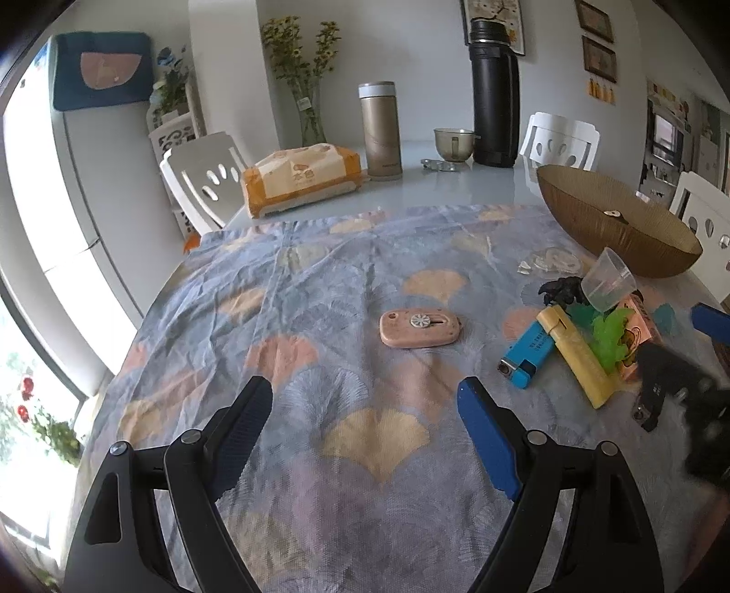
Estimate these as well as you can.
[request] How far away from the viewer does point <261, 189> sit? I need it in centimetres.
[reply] 38 centimetres.
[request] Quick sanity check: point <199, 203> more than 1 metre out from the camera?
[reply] No.
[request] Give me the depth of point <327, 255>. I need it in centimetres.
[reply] 28 centimetres.
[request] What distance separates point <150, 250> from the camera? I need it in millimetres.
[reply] 796 millimetres.
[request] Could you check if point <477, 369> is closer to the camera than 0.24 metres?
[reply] Yes.
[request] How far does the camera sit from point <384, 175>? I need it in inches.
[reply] 19 inches.
